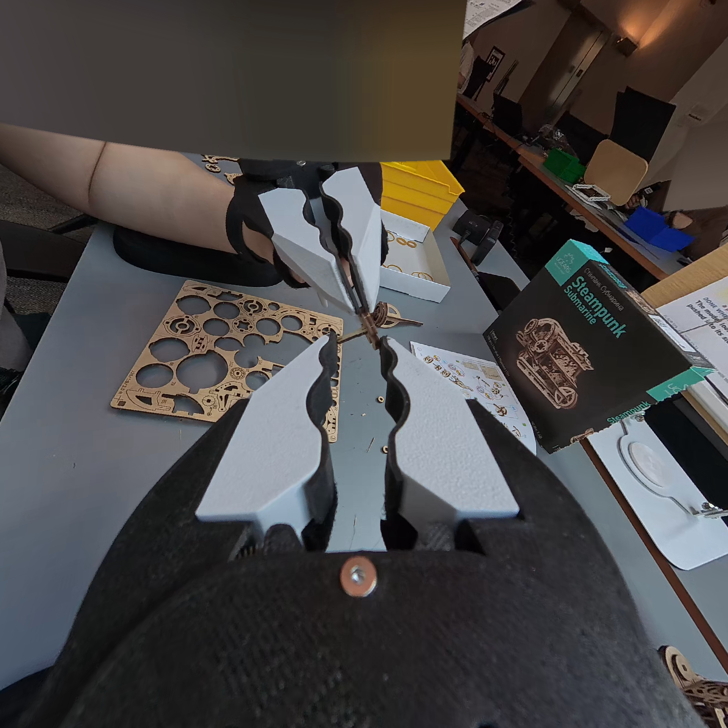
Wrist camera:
As for the instruction leaflet at column 473, row 378 and the white tray at column 413, row 283, the farther away is the white tray.
Point column 615, row 673 sits 4.1 cm from the camera.
The distance from the camera to the yellow bin at column 417, row 189 is 54.8 cm.
The estimated depth of the kit box at column 587, row 346 from the camera is 33.5 cm.
Between point column 41, row 649 and the punched-out wooden sheet at column 220, row 354, the one closer to the camera is point column 41, row 649.
